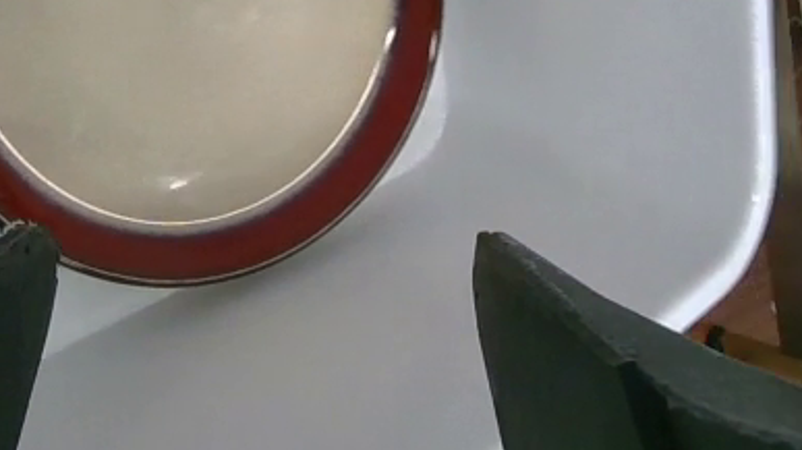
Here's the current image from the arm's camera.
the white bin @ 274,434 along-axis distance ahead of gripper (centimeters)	0.9
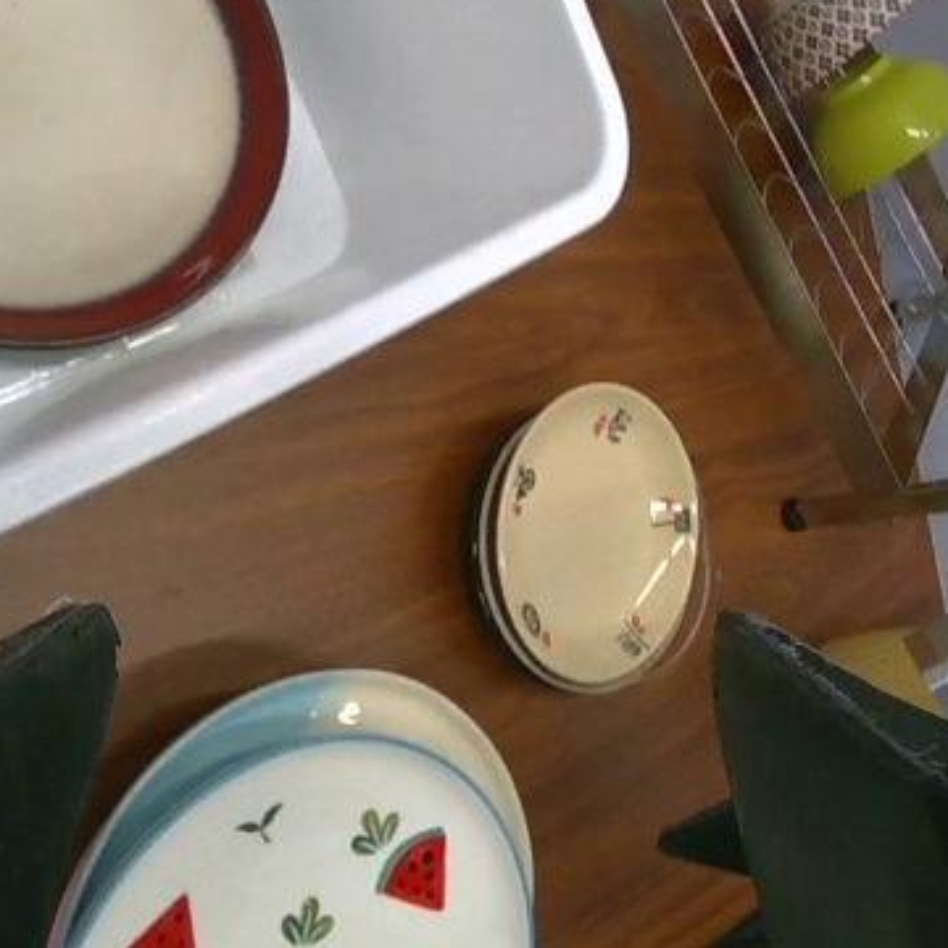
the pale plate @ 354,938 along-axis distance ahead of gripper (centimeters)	4.4
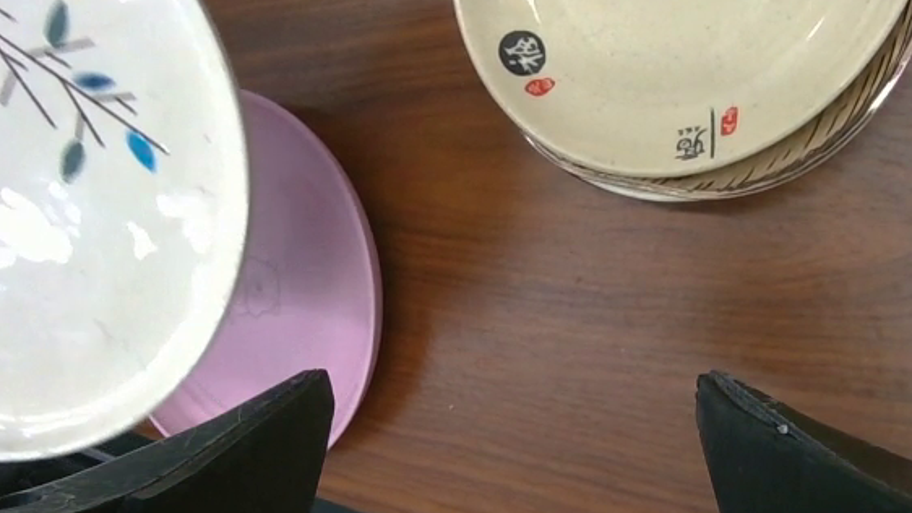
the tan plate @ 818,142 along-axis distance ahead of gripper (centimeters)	8.3
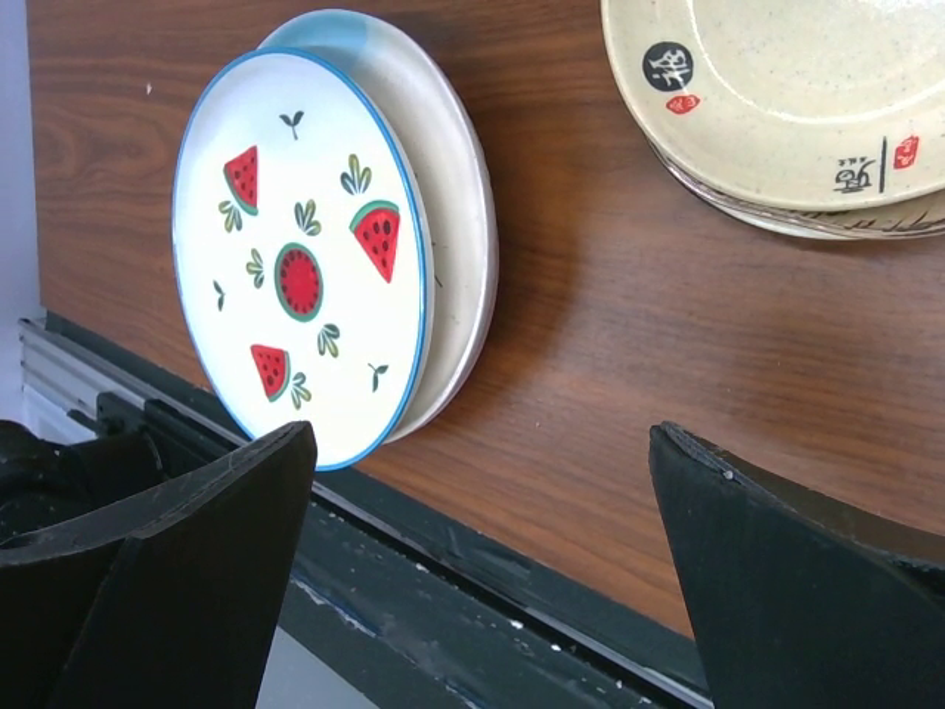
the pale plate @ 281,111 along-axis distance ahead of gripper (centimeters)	19.1
